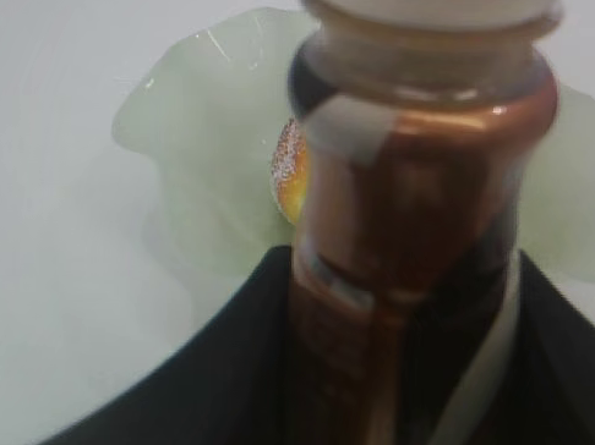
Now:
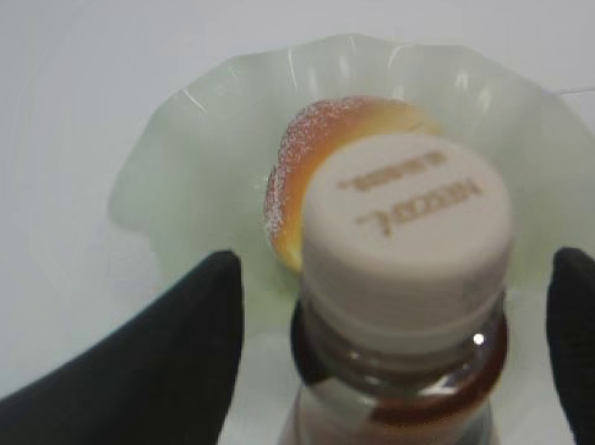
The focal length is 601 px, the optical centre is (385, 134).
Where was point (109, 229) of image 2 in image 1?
[106, 160]
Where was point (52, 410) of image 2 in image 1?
on the gripper
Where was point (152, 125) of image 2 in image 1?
[171, 56]
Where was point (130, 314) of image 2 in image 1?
[116, 246]
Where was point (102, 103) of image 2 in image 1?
[115, 41]
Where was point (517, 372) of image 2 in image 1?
hidden
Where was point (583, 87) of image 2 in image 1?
out of view
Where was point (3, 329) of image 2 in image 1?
out of view
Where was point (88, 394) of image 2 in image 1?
on the gripper
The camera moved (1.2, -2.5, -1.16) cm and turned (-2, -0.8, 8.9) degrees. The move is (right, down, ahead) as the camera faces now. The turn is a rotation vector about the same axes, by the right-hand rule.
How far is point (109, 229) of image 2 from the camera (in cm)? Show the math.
Match in image 1: (106, 160)
Lens distortion: small
Without the rotation = (106, 160) rotated by (2, 0.8, -8.9) degrees = (122, 181)
Shift in y = 181 − 229 = -48 px
Pixels from centre = 181 − 134 = 47 px
Depth = (focal length × move down − pixels from centre × move ahead) / shift = (601 × (-2.5) − 47 × (-1.16)) / (-48) = (-1502.5 − (-54.52)) / (-48) = -1447.98 / (-48) = 30.2 cm
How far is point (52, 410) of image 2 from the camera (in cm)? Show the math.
Match in image 1: it moves with the camera, so can't triangulate
Depth by eye ≈ 6.8 cm
